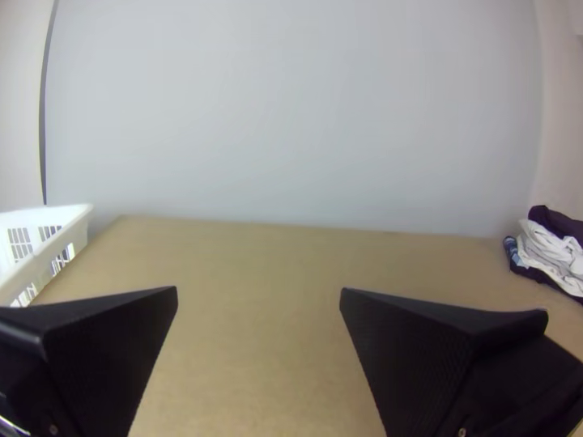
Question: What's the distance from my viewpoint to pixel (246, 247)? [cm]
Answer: about 45.8 centimetres

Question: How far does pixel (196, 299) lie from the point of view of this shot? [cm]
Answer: about 30.4 centimetres

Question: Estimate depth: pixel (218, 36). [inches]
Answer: about 22.8 inches

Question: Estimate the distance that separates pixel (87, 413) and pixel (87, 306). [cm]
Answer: about 2.9 centimetres

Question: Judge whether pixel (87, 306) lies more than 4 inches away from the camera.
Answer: no

